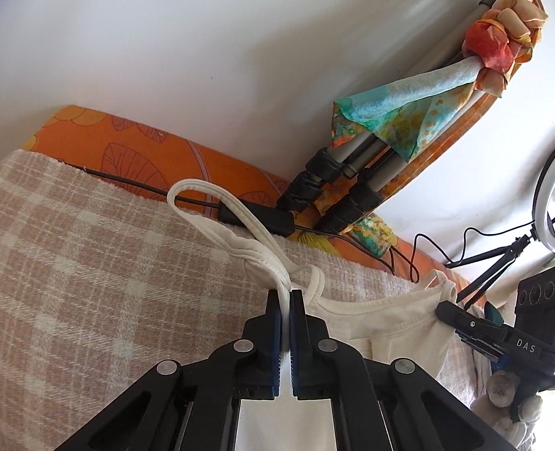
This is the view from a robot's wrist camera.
hey which is further back, the blanket @ [89, 279] or the surface at [292, 156] Answer: the surface at [292, 156]
Say whether the surface at [209, 334] sits closer to the lens than the surface at [382, 186] does. Answer: yes
In this picture, how far from the camera is the surface at [266, 196]? Answer: roughly 9.5 inches
Check if the surface at [157, 255] is closer to camera than the surface at [209, 108]. Answer: yes
